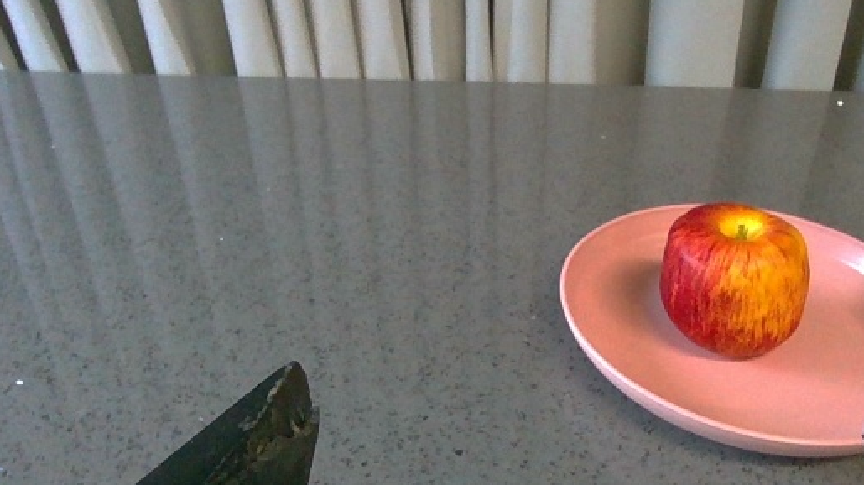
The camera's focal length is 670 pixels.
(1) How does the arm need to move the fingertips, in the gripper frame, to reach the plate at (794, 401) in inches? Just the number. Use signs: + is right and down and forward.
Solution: [4.6, 6.0, 5.8]
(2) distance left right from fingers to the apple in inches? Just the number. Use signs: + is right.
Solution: 3.4
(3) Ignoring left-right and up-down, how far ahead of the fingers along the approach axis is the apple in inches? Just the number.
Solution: 6.8
